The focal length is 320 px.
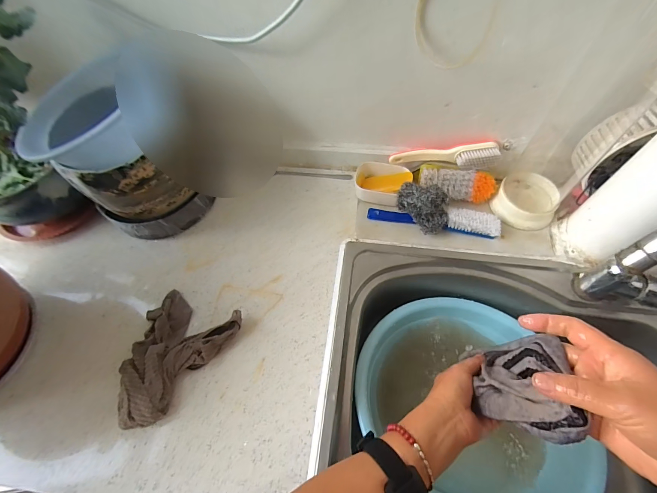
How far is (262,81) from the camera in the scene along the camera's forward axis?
53.9 cm

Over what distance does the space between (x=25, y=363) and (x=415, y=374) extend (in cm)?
64.1

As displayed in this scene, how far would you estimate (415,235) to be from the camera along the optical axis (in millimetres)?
576

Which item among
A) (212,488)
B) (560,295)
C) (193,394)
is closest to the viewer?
(212,488)

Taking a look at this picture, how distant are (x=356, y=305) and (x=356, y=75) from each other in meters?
0.390

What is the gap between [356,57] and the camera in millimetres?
512

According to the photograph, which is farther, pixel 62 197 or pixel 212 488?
pixel 62 197

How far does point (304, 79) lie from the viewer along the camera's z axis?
0.539 m

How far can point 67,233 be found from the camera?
2.006 feet

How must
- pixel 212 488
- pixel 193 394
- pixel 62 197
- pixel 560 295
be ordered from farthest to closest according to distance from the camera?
1. pixel 62 197
2. pixel 560 295
3. pixel 193 394
4. pixel 212 488

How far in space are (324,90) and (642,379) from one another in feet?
1.811

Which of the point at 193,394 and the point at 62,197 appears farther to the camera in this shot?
the point at 62,197

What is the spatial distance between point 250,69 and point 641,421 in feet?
2.006

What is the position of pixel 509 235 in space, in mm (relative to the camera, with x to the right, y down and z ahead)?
(330, -19, 576)

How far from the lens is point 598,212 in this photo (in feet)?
1.607

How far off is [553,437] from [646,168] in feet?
1.275

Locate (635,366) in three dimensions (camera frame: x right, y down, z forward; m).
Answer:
(0.228, 0.089, 0.235)

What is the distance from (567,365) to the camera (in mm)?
280

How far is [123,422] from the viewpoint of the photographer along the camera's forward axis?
16.87 inches

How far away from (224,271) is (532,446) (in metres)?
0.587

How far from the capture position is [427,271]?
56.4 cm

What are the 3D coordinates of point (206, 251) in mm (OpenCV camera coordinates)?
(-224, 10, 580)
